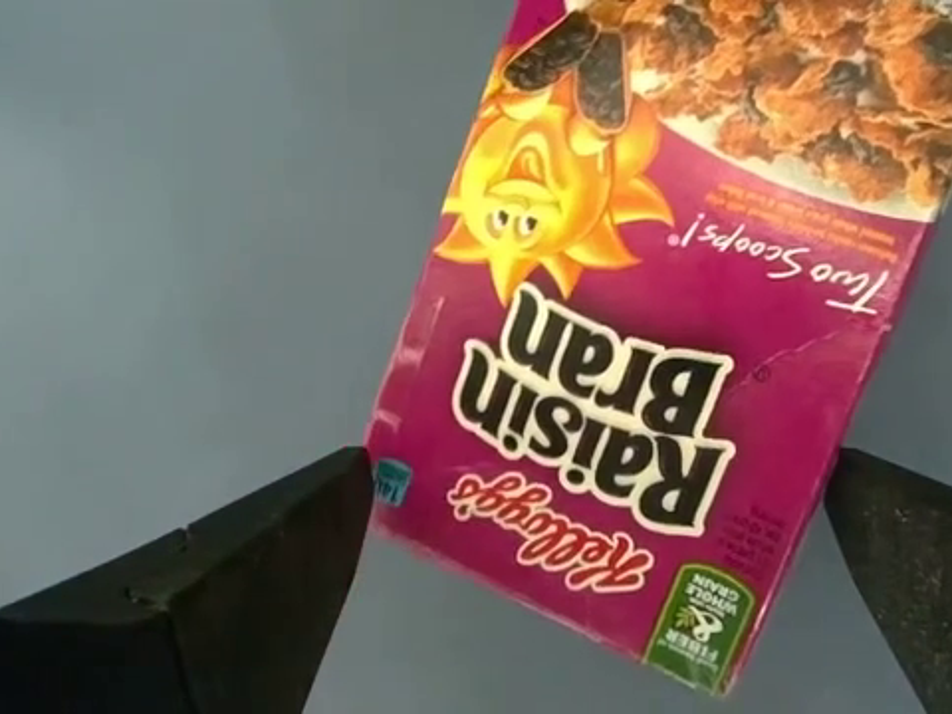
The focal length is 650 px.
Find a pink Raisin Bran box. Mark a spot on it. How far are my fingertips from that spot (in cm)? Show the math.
Where the fingertips would meet: at (602, 476), depth: about 11.0 cm
Pink Raisin Bran box: at (716, 149), depth: about 10.0 cm
Ahead = object depth - fingertip depth = 10.0 - 11.0 = -1.0 cm
Right of the fingertips: about 1.7 cm
Down from the fingertips: about -5.3 cm
Total distance = sqrt(ahead^2 + right^2 + down^2) = sqrt((-1.0)^2 + 1.7^2 + (-5.3)^2) = 5.7 cm
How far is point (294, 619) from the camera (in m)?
0.08
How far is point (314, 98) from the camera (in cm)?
16.3
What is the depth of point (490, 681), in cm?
15.6
